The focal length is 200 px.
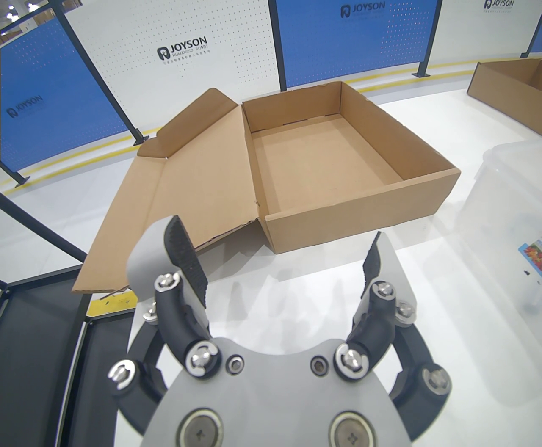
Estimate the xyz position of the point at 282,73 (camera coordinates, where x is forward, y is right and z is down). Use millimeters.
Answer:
(1633, 112, -1243)

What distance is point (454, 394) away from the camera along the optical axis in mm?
139

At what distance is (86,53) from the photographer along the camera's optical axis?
1260 millimetres

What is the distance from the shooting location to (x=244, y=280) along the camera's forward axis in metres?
0.235

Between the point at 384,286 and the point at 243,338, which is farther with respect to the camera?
the point at 243,338

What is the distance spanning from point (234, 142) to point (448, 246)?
30.8cm

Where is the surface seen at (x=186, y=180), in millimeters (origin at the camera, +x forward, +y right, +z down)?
(338, -139, -75)

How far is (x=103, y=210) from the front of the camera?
1.224m

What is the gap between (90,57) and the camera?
1.283m

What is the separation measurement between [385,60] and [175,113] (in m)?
1.941

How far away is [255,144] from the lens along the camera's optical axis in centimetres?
41.0

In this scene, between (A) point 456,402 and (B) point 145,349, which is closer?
(B) point 145,349

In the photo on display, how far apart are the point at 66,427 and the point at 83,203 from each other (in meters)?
1.356

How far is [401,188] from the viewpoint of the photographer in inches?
7.65

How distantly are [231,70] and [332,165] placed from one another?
1.724 meters

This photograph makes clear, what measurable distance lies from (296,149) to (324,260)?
0.761 ft

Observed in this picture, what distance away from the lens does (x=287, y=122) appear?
43.3 centimetres

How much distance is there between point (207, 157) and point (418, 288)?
0.339 m

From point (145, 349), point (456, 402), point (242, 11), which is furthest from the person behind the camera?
point (242, 11)

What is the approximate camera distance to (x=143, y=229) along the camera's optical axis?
1.051 feet

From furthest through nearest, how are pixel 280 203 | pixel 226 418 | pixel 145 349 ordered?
1. pixel 280 203
2. pixel 145 349
3. pixel 226 418

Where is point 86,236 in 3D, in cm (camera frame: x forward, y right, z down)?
(108.6, -101.9, 6.6)

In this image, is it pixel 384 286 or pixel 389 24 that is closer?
pixel 384 286
